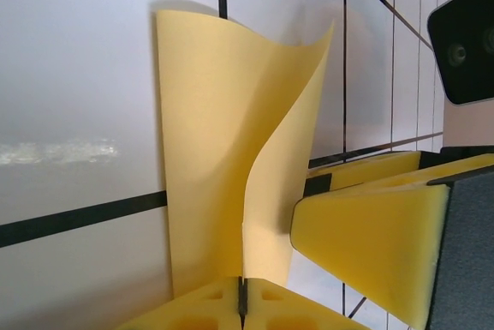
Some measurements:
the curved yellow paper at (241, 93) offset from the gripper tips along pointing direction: 3.4 cm.
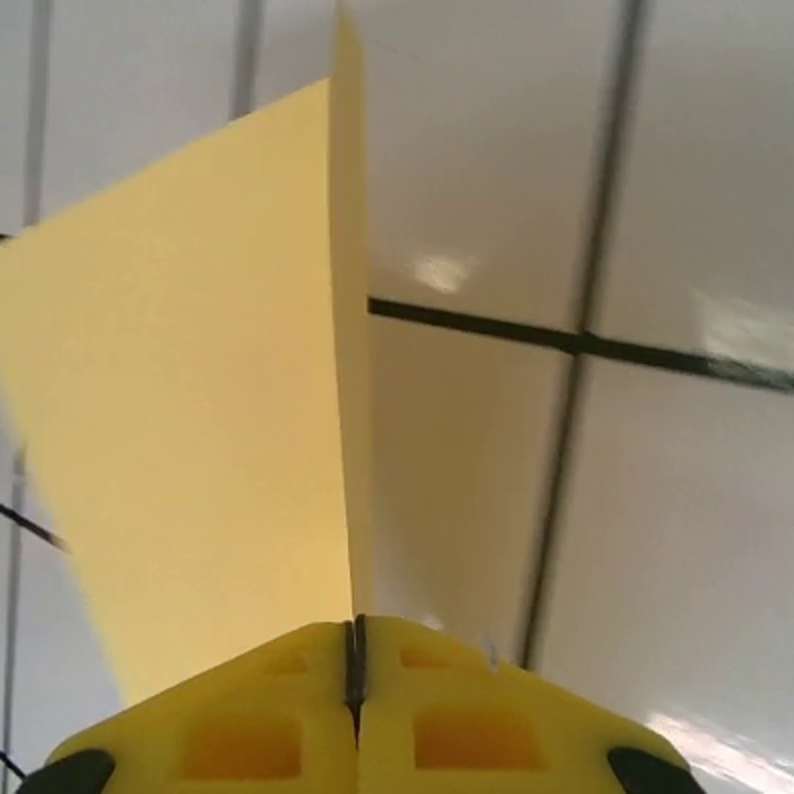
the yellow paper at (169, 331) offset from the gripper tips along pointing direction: 5.0 cm.
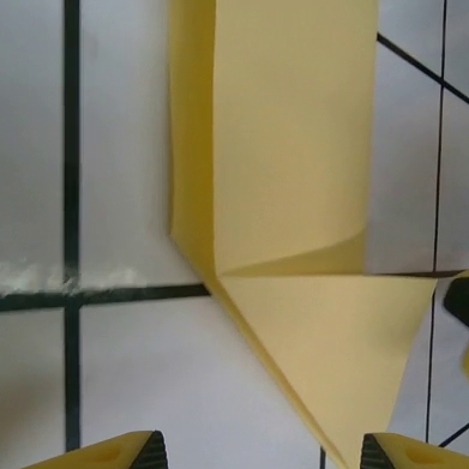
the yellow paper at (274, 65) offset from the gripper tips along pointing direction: 9.1 cm.
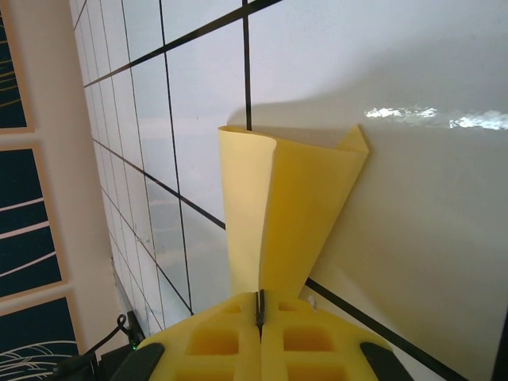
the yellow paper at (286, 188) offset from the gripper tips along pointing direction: 2.0 cm.
